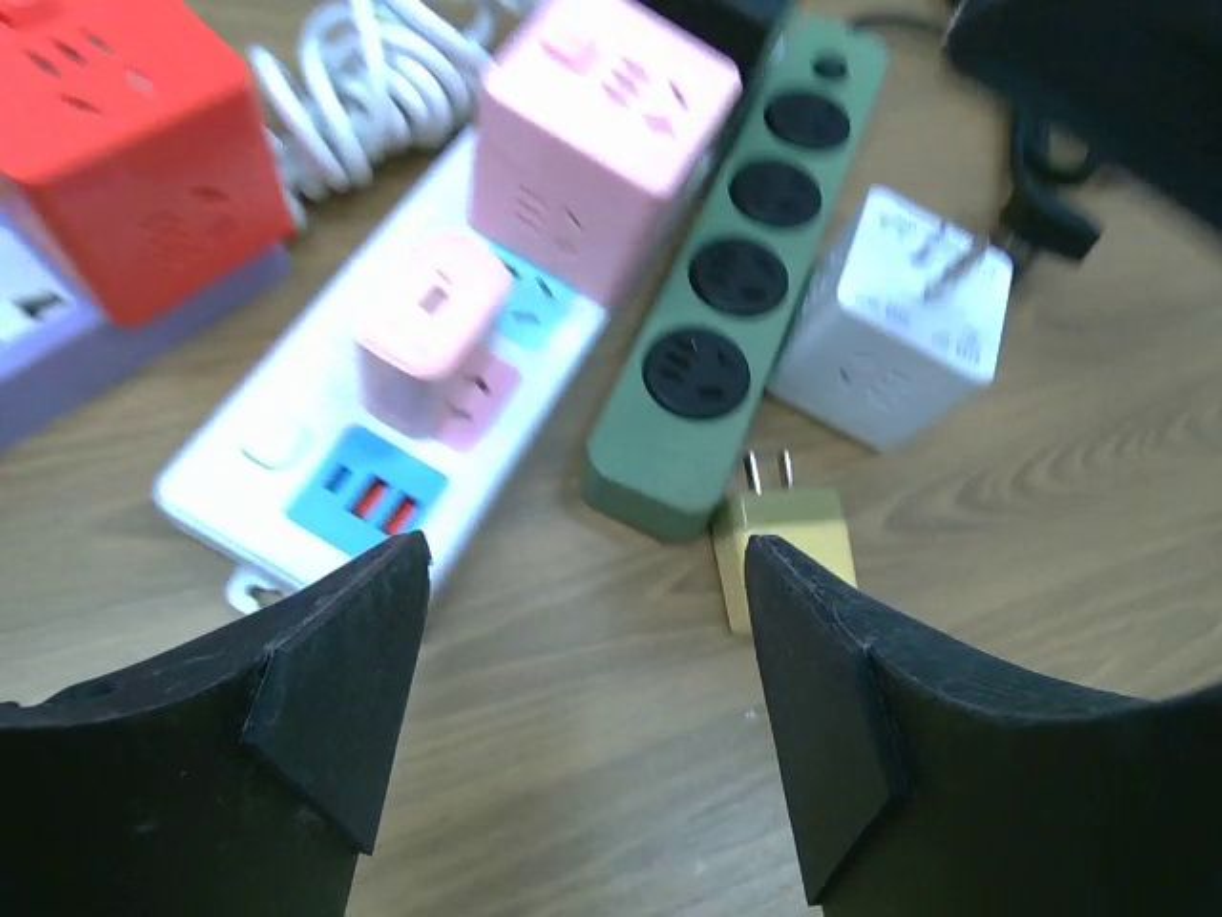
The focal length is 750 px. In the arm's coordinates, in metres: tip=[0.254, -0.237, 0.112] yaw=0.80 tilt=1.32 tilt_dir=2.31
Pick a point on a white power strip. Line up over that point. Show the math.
White power strip: pixel (294, 478)
Where the gripper would land: (521, 644)
Gap right in the image ≈ -0.070 m
Gap up in the image ≈ 0.036 m
Image right, in the arm's axes = (cos(yaw), sin(yaw)) = (cos(0.80), sin(0.80)) = (0.697, 0.717)
Image up, in the arm's axes = (-sin(yaw), cos(yaw)) = (-0.717, 0.697)
Move = gap right × image right + gap up × image up = -0.070 × (0.697, 0.717) + 0.036 × (-0.717, 0.697) = (-0.075, -0.025) m
New position = tip + move = (0.254, -0.237) + (-0.075, -0.025) = (0.179, -0.262) m
Distance to move = √((-0.075)² + (-0.025)²) = 0.079 m
Lined up to begin with (within 0.02 m)? 0.079 ≥ 0.02, so no
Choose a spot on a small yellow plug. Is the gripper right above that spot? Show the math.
Small yellow plug: pixel (804, 516)
Where the gripper would land: (521, 644)
Gap right in the image ≈ 0.087 m
Gap up in the image ≈ 0.040 m
Image right, in the arm's axes = (cos(yaw), sin(yaw)) = (cos(0.80), sin(0.80)) = (0.697, 0.717)
Image up, in the arm's axes = (-sin(yaw), cos(yaw)) = (-0.717, 0.697)
Move = gap right × image right + gap up × image up = 0.087 × (0.697, 0.717) + 0.040 × (-0.717, 0.697) = (0.032, 0.090) m
New position = tip + move = (0.254, -0.237) + (0.032, 0.090) = (0.286, -0.147) m
Distance to move = √(0.032² + 0.090²) = 0.096 m
Lined up (within 0.02 m)? 0.096 ≥ 0.02, so no
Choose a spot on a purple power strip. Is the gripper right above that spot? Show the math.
Purple power strip: pixel (69, 354)
Where the gripper would land: (521, 644)
Gap right in the image ≈ -0.137 m
Gap up in the image ≈ 0.071 m
Image right, in the arm's axes = (cos(yaw), sin(yaw)) = (cos(0.80), sin(0.80)) = (0.697, 0.717)
Image up, in the arm's axes = (-sin(yaw), cos(yaw)) = (-0.717, 0.697)
Move = gap right × image right + gap up × image up = -0.137 × (0.697, 0.717) + 0.071 × (-0.717, 0.697) = (-0.146, -0.049) m
New position = tip + move = (0.254, -0.237) + (-0.146, -0.049) = (0.108, -0.286) m
Distance to move = √((-0.146)² + (-0.049)²) = 0.154 m
Lined up (within 0.02 m)? 0.154 ≥ 0.02, so no
